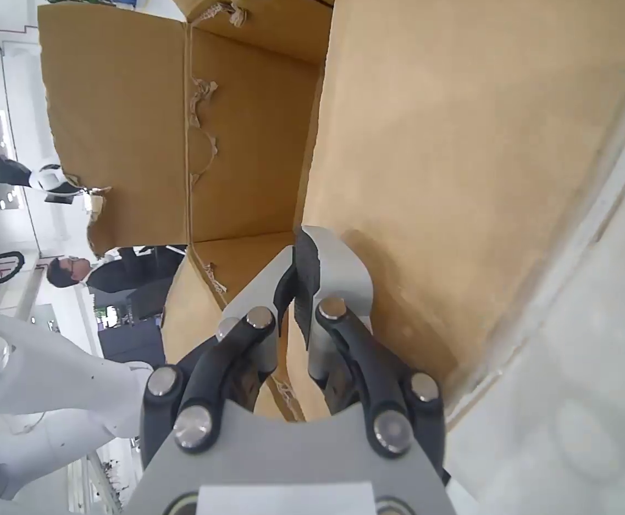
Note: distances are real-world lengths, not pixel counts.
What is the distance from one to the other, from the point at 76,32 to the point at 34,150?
7.725 metres

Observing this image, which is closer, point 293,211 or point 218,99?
point 218,99

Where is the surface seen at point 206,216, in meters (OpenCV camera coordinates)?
(-0.133, -0.049, 0.316)

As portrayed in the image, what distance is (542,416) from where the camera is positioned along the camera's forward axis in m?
0.185

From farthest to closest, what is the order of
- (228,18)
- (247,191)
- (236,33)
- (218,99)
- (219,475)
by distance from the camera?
(247,191) > (218,99) > (236,33) > (228,18) > (219,475)

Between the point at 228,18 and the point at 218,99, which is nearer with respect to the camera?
the point at 228,18

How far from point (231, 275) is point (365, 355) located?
229 mm

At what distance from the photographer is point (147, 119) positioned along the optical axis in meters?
0.241

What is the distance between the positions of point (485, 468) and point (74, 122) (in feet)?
1.562

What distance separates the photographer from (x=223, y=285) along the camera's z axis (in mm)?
261

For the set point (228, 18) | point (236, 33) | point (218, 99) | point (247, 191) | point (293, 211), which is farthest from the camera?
point (293, 211)

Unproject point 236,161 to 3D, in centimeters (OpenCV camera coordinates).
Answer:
(-9.3, -11.3, 30.5)

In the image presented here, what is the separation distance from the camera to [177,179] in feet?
0.921

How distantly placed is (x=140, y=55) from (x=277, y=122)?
0.483ft

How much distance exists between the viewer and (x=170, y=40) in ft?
0.722

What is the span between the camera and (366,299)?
0.098 meters

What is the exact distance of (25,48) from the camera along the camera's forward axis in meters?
4.304

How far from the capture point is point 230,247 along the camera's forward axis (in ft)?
1.077

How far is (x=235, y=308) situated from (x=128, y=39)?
10.89 inches

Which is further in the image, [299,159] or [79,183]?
[299,159]

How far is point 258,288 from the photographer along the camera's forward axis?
3.99 inches

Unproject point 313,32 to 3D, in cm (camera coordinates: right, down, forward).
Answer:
(0.0, -18.7, 20.7)

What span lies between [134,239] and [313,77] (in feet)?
0.944
